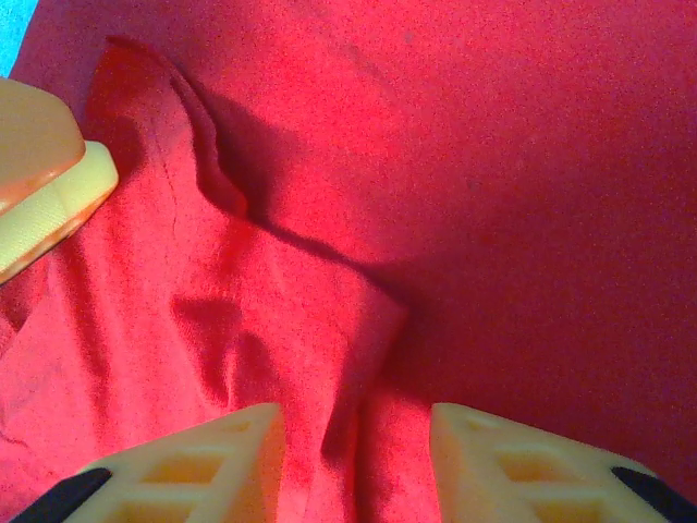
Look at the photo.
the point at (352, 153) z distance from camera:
11 cm.
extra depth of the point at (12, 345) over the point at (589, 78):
12 cm.
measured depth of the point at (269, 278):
13 cm.
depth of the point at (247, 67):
13 cm.
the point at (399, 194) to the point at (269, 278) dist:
5 cm.
